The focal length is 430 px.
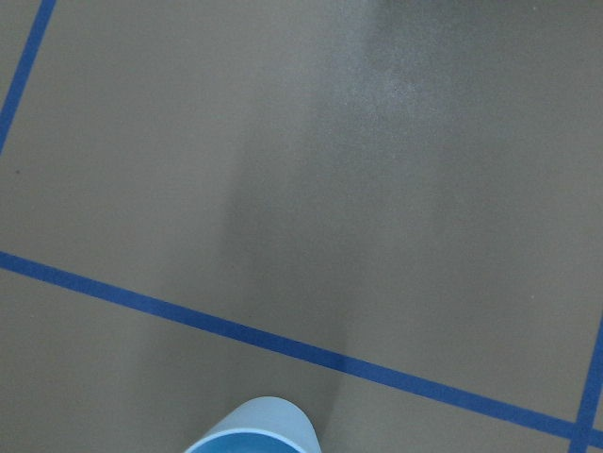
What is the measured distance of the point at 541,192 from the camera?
0.863 feet

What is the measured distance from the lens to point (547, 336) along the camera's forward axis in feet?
0.842

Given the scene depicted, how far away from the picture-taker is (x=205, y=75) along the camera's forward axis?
27.9cm

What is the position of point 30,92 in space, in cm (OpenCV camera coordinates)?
(-17.7, -8.7, 28.4)

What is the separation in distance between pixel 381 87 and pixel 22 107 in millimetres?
233

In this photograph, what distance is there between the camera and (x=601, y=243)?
0.259 m

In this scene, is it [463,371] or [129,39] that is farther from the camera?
[129,39]

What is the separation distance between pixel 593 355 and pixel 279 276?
191 mm

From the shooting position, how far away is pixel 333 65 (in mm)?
276

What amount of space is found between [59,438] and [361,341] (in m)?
0.194

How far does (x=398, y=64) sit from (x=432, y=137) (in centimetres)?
5.1

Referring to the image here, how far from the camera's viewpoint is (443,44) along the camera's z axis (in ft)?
0.897

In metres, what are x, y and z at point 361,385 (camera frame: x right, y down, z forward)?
(0.036, 0.096, 0.260)

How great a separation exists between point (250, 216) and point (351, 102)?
3.77 inches

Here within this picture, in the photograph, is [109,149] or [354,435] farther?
[109,149]

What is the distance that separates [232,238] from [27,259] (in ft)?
0.431

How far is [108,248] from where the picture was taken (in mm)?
273

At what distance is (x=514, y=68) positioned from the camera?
27.0cm

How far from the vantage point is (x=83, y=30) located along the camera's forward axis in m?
0.285

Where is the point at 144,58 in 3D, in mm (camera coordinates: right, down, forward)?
(-102, -108, 282)

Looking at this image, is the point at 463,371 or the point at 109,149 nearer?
the point at 463,371
